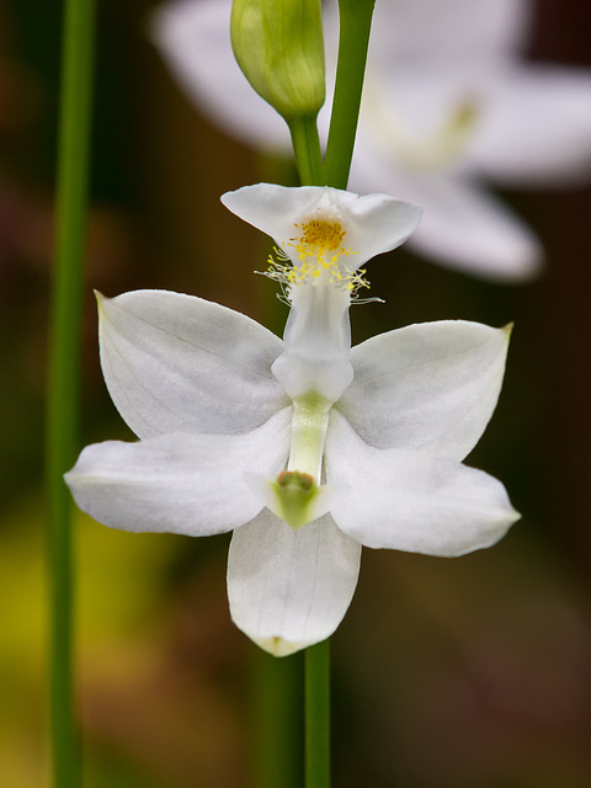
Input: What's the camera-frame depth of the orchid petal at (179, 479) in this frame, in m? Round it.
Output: 0.12 meters
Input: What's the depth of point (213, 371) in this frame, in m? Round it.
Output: 0.13 meters
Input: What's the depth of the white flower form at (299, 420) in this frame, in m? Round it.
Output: 0.13 meters
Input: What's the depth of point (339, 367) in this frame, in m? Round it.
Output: 0.13 meters
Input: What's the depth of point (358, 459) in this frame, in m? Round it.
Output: 0.12 meters
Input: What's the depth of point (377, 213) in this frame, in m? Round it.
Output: 0.12 meters
